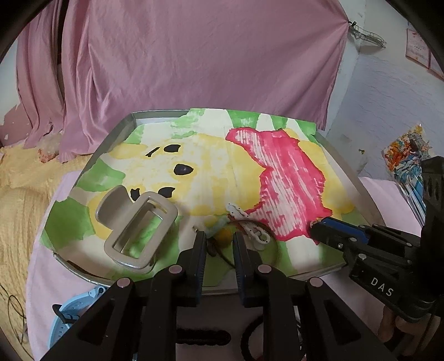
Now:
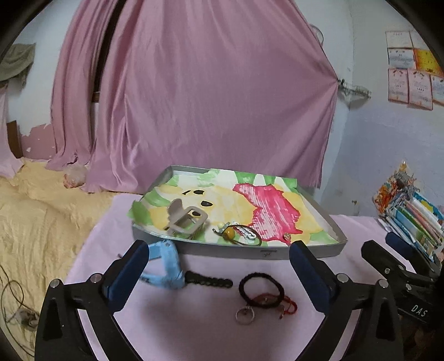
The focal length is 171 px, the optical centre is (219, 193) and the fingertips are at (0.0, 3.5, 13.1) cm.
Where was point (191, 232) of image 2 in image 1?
[147, 258]
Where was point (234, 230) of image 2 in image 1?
[231, 227]
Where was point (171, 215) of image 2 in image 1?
[107, 224]
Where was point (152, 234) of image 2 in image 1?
[79, 274]
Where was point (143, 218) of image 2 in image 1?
[76, 225]
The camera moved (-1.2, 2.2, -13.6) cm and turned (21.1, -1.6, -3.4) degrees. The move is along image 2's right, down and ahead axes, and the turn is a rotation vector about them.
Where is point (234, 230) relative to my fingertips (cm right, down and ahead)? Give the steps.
Match in image 1: (231, 227)
Lens distortion: small
With the camera's turn undone = (231, 227) rotated by (-21.1, 1.6, 3.4) degrees = (234, 302)
Shift in y = 302 - 230 = 72 px
Pixels from centre = 302 - 193 = 109 px
Depth = (focal length * move down - pixels from centre * move ahead) / shift = (171 * 2.2 - 109 * (-13.6)) / 72 = (376.2 - (-1482.4)) / 72 = 1858.6 / 72 = 25.8 cm
Right of the camera = (x - centre x) * depth / focal length = (234 - 219) * 25.8 / 171 = 2.3 cm
Down from the camera = (y - centre y) * depth / focal length = (230 - 193) * 25.8 / 171 = 5.6 cm
Offset = (right, down, depth) - fingertips = (2.3, 5.6, 25.8) - (0.0, 3.5, 13.1) = (2.3, 2.1, 12.7) cm
Is that point where the fingertips would close? no
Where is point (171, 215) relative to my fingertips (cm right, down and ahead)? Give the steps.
Match in image 1: (107, 224)
Lens distortion: too large to triangulate
Depth: about 22.4 cm
Right of the camera: about -6.6 cm
Down from the camera: about 2.9 cm
Offset = (right, down, depth) - fingertips = (-6.6, 2.9, 22.4) - (0.0, 3.5, 13.1) = (-6.6, -0.6, 9.3) cm
Is that point where the fingertips would close? no
